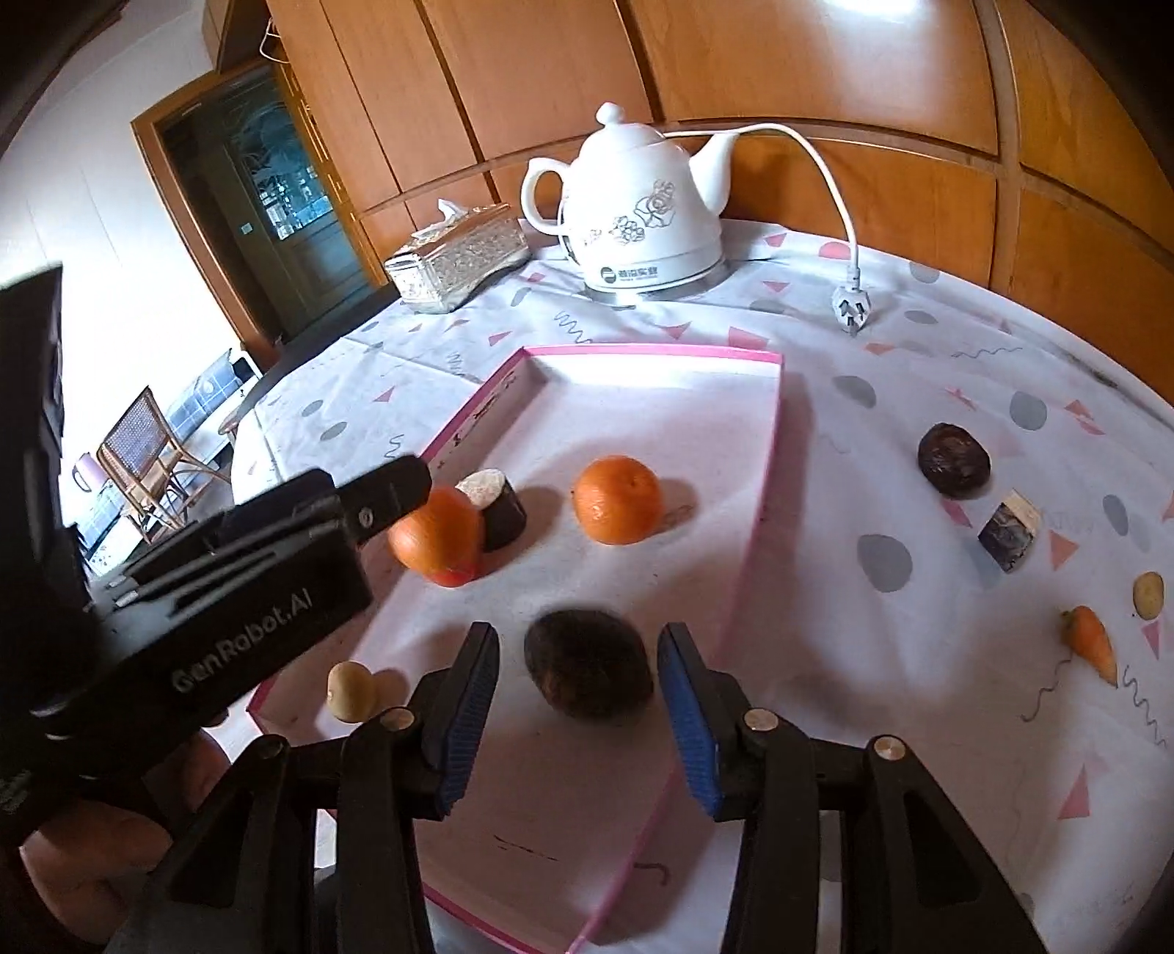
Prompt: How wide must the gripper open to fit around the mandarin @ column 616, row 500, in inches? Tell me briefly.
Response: Width-wise, the mandarin @ column 616, row 500 comes in at 1.6 inches.

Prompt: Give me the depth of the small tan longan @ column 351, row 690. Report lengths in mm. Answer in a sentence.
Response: The small tan longan @ column 351, row 690 appears at a camera distance of 169 millimetres.

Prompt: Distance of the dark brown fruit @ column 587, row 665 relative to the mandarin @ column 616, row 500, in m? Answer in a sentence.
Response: Taking depth into account, the mandarin @ column 616, row 500 and the dark brown fruit @ column 587, row 665 are 0.071 metres apart.

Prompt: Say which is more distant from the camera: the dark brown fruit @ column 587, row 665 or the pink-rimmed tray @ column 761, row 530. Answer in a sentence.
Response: Of the dark brown fruit @ column 587, row 665 and the pink-rimmed tray @ column 761, row 530, the one sitting further away is the pink-rimmed tray.

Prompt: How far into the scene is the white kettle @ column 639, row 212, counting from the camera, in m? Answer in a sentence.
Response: The depth of the white kettle @ column 639, row 212 is 0.318 metres.

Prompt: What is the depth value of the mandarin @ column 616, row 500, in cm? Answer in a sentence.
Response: The z-distance from the camera to the mandarin @ column 616, row 500 is 18.9 centimetres.

